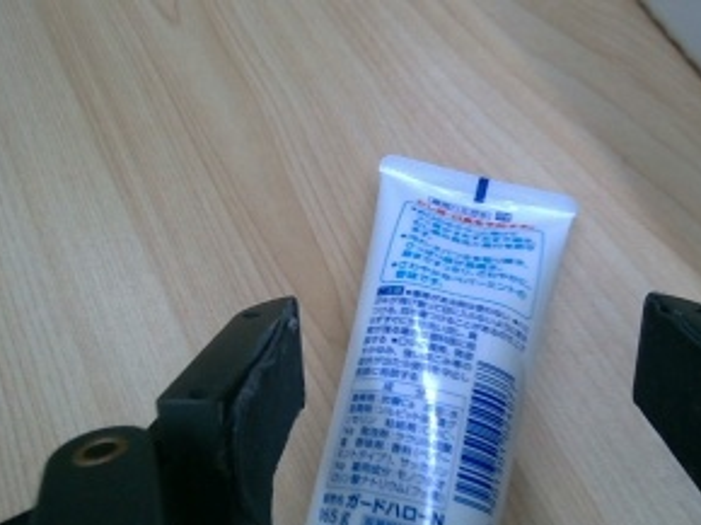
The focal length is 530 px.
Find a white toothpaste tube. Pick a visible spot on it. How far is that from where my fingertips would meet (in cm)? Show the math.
Where the fingertips would meet: pixel (468, 320), depth ≈ 11.2 cm
White toothpaste tube: pixel (467, 238), depth ≈ 14.6 cm
Ahead = object depth - fingertip depth = 14.6 - 11.2 = 3.4 cm
Right of the fingertips ≈ 0.2 cm
Down from the fingertips ≈ -2.1 cm
Distance = √(ahead² + right² + down²) = √(3.4² + 0.2² + (-2.1)²) = 4.0 cm
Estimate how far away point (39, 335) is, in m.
0.148
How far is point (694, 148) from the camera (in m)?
0.181
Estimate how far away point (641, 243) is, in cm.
16.6
